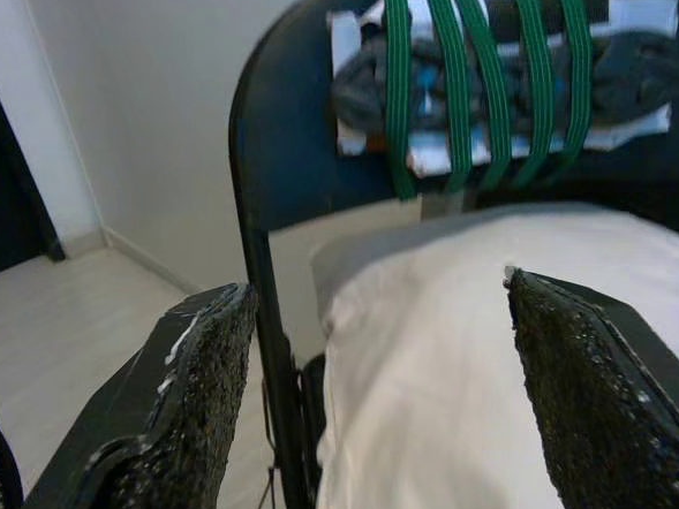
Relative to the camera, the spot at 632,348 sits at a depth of 6.8 cm.
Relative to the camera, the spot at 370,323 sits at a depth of 33.3 cm.
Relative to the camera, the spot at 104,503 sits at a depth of 5.5 cm.
